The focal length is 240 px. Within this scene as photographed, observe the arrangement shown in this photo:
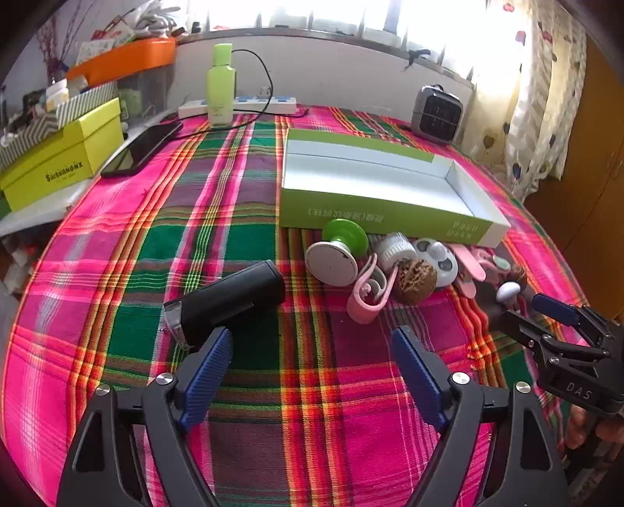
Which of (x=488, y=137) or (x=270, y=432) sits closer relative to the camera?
(x=270, y=432)

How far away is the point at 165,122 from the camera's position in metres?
0.382

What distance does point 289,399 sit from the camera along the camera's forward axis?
0.109 m

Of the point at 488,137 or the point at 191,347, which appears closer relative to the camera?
the point at 191,347

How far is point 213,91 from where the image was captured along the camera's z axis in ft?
0.958

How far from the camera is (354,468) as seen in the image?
3.40 inches

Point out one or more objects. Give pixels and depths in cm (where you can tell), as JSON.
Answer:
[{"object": "black cylinder", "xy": [230, 300], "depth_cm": 11.8}, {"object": "open green-and-white box", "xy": [374, 183], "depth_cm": 25.6}, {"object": "power strip", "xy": [238, 105]}, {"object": "phone", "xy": [144, 148], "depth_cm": 25.7}, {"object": "green bottle", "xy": [221, 85], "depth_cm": 28.9}, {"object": "walnut", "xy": [415, 281], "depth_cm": 14.1}]

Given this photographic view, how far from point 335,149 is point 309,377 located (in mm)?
262

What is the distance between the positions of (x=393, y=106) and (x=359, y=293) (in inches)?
28.03

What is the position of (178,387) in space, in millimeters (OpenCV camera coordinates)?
(-45, 41, 64)

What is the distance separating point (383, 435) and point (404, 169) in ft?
1.016

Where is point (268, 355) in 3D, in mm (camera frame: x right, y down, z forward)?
(-23, 49, 123)

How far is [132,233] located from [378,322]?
21.1 centimetres

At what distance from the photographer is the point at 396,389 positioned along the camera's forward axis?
117 millimetres

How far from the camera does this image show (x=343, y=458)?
90 millimetres

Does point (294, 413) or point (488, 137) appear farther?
point (488, 137)

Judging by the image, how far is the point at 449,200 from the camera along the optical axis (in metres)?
0.264

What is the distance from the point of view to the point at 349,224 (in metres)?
0.154
